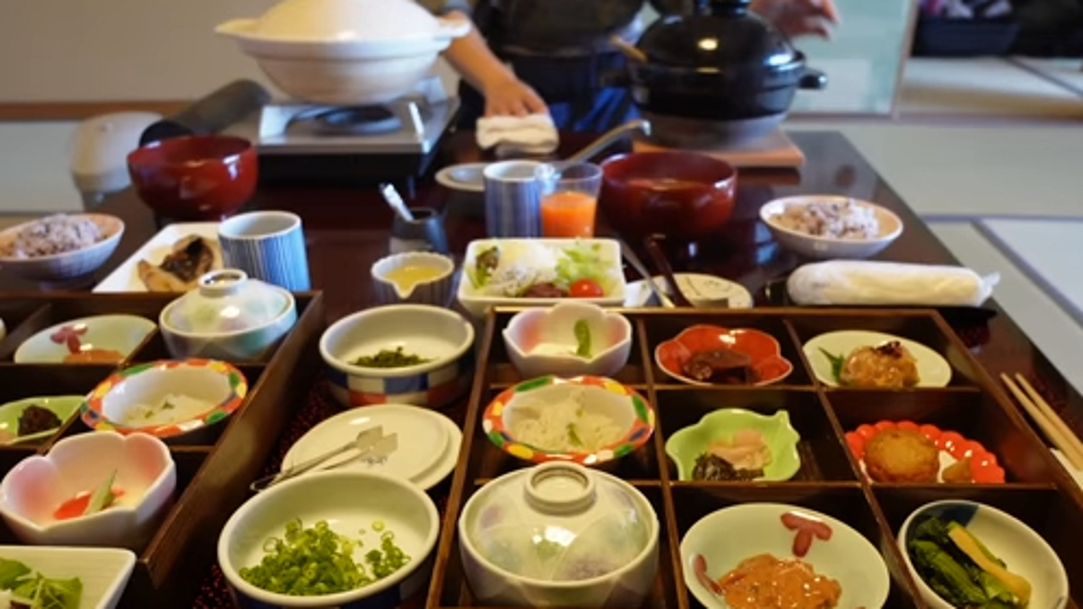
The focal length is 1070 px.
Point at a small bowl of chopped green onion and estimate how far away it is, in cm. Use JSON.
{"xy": [331, 560], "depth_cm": 54.7}
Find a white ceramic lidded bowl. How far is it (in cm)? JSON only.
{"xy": [344, 40], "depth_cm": 101.1}
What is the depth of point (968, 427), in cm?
69.6
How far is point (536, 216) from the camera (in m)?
0.977
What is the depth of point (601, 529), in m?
0.529
